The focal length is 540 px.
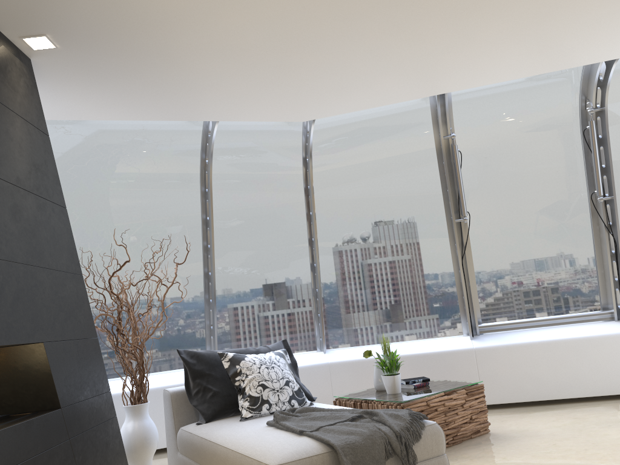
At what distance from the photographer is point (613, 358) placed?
5237mm

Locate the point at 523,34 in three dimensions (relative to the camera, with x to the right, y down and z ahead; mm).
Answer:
(1498, -1392, 3770)

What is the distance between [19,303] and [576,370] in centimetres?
494

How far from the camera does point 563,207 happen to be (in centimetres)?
567

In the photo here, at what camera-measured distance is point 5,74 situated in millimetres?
3014

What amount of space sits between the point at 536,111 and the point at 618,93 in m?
0.77

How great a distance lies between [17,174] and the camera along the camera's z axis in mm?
3020

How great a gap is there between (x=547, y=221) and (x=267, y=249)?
10.0 ft

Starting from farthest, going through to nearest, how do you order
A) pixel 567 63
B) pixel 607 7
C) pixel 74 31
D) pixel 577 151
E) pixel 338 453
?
1. pixel 577 151
2. pixel 567 63
3. pixel 607 7
4. pixel 74 31
5. pixel 338 453

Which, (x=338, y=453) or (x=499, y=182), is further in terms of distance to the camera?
(x=499, y=182)

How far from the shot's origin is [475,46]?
387 cm

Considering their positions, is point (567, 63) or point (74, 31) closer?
point (74, 31)

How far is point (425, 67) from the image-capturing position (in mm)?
4115

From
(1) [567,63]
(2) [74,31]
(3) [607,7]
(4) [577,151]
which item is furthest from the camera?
(4) [577,151]

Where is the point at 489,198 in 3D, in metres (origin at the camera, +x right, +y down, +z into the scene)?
(1.94, -0.37, 5.80)

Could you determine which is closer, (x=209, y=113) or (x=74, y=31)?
(x=74, y=31)

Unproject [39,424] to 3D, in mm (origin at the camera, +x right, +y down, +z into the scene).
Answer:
(-1485, 1056, 2950)

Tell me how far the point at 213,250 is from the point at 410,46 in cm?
290

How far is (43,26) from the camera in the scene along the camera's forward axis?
3.02 m

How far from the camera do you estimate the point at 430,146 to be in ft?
19.1

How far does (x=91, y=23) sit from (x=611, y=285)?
17.2 ft

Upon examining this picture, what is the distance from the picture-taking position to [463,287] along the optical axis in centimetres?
568

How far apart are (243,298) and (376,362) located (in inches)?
74.2
